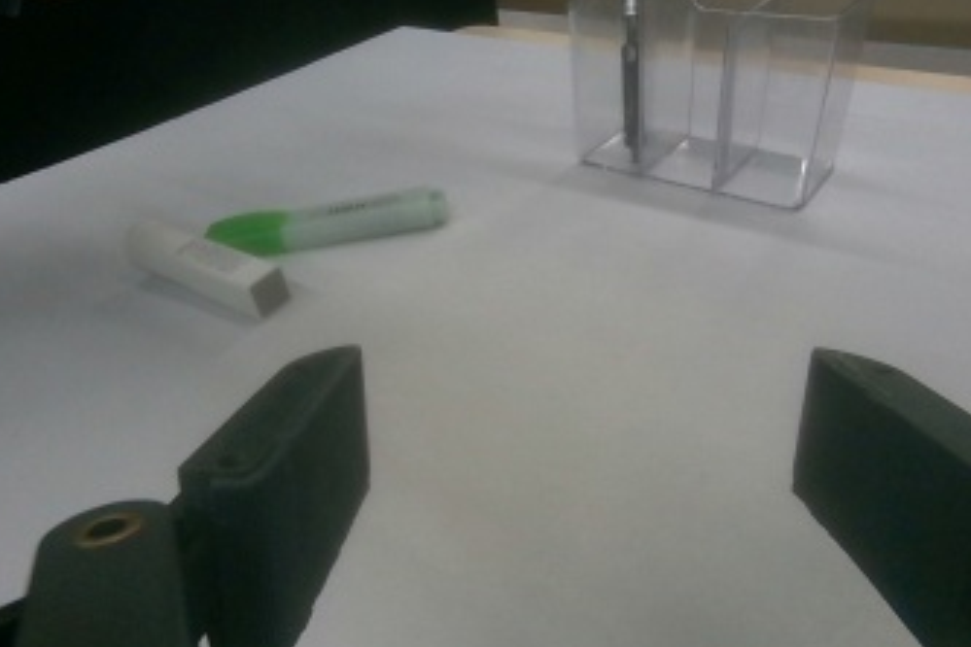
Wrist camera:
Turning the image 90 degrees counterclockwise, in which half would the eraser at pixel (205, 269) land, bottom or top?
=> bottom
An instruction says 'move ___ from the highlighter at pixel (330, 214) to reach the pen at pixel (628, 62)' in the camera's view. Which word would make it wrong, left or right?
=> left
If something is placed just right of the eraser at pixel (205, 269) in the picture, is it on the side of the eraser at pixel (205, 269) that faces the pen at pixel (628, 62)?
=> yes
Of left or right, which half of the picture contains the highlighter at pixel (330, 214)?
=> left
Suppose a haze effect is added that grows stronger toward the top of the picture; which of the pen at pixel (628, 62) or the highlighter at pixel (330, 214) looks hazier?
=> the pen
